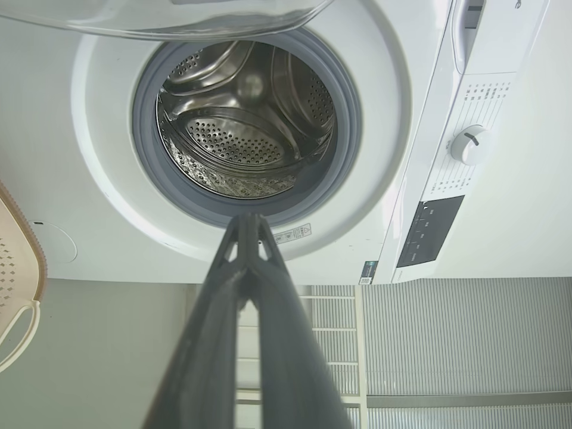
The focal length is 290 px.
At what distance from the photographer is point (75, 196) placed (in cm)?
46.3

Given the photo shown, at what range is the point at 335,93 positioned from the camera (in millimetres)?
410

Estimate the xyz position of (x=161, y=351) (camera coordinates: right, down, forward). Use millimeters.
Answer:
(-580, 641, 1330)

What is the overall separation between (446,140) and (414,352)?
1595mm

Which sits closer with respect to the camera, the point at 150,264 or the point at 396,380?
the point at 150,264

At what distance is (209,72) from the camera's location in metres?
0.713

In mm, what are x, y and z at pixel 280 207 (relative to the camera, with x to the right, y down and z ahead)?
(-12, -13, 531)

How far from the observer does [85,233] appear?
51.2 centimetres

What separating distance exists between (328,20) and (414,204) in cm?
31.3

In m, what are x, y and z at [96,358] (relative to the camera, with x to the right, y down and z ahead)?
(-0.565, 0.433, 0.823)

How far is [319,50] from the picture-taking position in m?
0.372

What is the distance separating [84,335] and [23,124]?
2.063 ft

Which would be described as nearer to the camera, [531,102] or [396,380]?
[531,102]

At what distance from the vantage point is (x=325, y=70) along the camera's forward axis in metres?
0.384

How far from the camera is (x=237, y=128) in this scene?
79.8cm

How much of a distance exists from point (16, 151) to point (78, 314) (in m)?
0.518

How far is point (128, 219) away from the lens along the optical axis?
495mm

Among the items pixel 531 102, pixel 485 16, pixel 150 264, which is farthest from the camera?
pixel 150 264

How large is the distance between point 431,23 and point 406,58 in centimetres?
4.3

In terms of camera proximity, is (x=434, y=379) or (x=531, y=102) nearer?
(x=531, y=102)

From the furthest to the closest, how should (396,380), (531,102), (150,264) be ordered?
1. (396,380)
2. (150,264)
3. (531,102)

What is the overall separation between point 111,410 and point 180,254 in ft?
2.513

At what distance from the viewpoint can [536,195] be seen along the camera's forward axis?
55.8 centimetres
